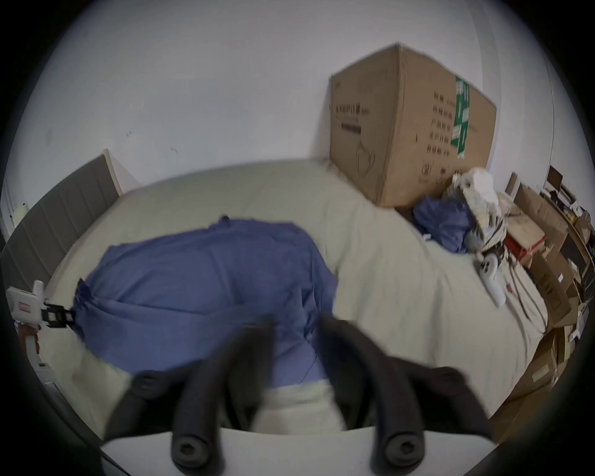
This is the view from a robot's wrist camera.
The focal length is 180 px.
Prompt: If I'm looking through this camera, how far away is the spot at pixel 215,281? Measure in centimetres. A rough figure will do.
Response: 30

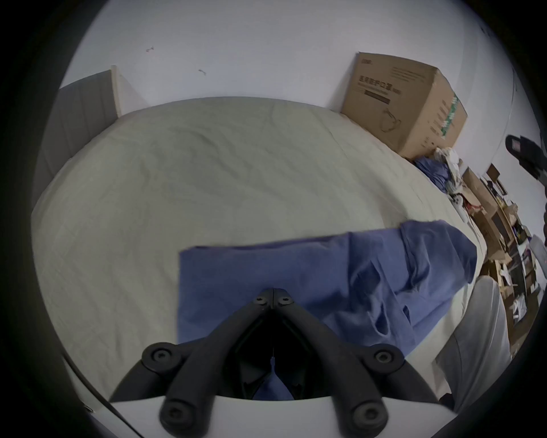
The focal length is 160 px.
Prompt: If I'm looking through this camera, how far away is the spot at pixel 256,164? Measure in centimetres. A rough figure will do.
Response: 27

